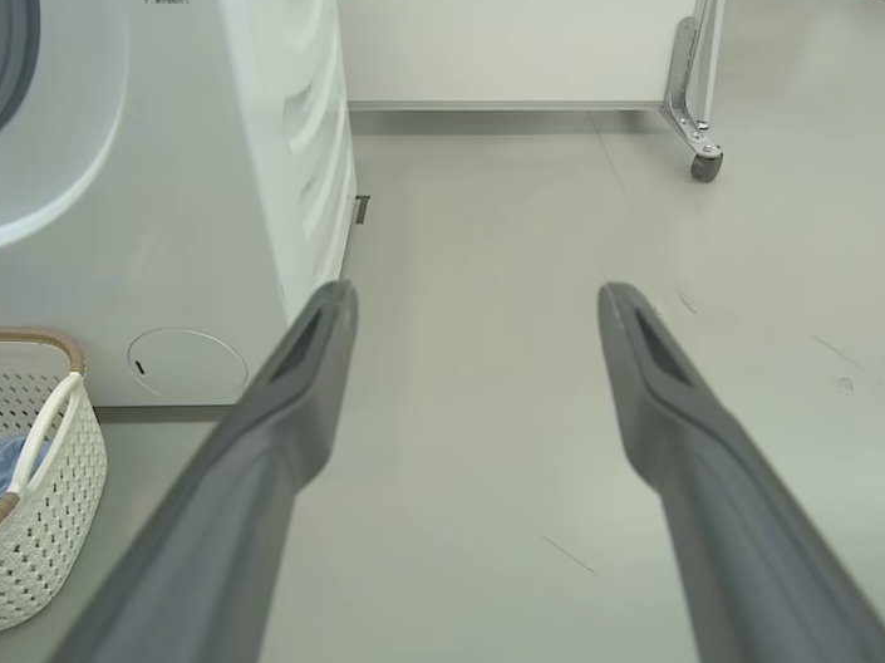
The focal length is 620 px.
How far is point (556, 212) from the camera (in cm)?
94.2
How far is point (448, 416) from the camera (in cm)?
63.6
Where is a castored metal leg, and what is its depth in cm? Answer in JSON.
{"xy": [673, 108], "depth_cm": 108.9}
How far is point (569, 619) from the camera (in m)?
0.477
